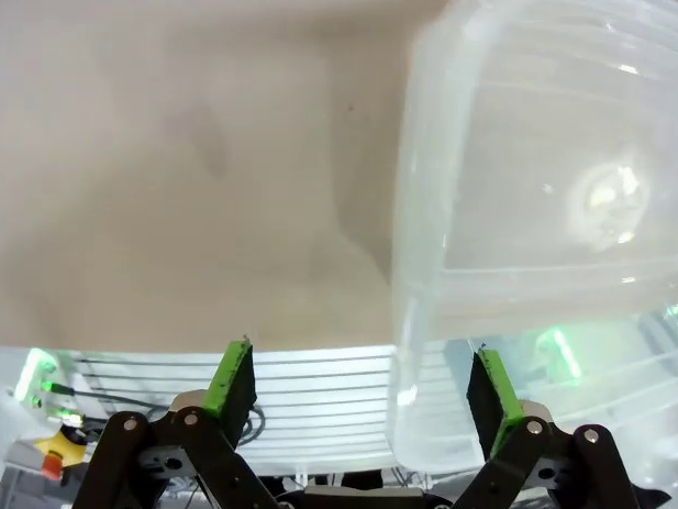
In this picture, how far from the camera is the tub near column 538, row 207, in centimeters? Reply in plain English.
It's 21.5 centimetres away.
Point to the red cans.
The camera can't see the red cans from here.
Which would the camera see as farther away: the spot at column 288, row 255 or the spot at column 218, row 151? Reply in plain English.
It's the spot at column 288, row 255.
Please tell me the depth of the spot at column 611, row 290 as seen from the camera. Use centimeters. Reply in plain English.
The depth is 26.2 centimetres.
